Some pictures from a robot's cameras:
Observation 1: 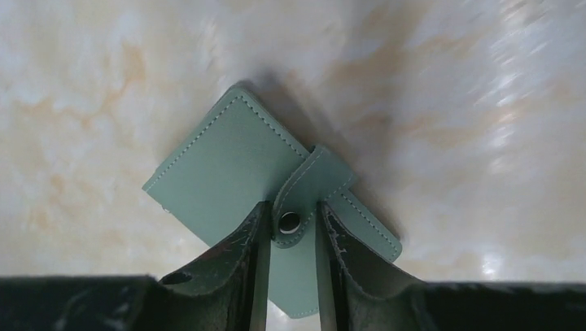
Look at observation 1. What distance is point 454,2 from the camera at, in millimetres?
112 mm
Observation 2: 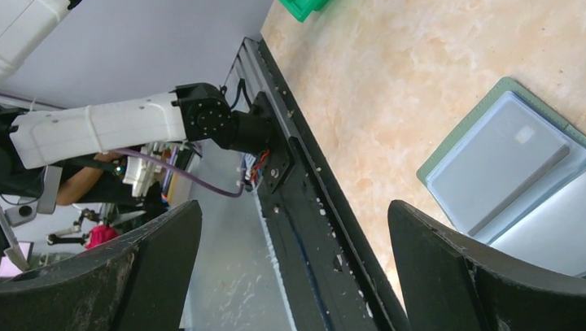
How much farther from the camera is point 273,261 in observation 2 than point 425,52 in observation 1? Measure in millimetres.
367 mm
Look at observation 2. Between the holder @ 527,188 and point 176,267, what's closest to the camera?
point 176,267
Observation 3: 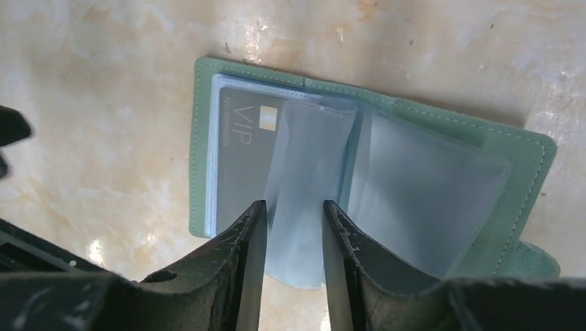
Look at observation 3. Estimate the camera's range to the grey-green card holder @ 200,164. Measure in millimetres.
202 mm
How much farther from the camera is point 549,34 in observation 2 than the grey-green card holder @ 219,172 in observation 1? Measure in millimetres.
72 mm
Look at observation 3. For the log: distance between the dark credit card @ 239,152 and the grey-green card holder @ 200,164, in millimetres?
38 mm
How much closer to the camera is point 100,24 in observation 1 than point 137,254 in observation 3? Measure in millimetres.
89 mm
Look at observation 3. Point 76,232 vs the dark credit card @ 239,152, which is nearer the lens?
the dark credit card @ 239,152
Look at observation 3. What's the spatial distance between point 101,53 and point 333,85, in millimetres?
142 mm
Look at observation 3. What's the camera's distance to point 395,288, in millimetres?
64 mm
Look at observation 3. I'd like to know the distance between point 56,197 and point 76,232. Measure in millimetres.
30 mm
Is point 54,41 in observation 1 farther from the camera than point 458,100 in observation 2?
no
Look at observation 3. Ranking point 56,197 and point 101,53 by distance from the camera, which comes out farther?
point 56,197
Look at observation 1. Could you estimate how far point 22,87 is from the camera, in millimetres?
194 mm
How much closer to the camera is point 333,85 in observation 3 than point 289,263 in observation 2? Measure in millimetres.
298 mm
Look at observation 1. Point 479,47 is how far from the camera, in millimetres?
116 mm
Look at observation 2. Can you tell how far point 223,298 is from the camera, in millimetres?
612 mm
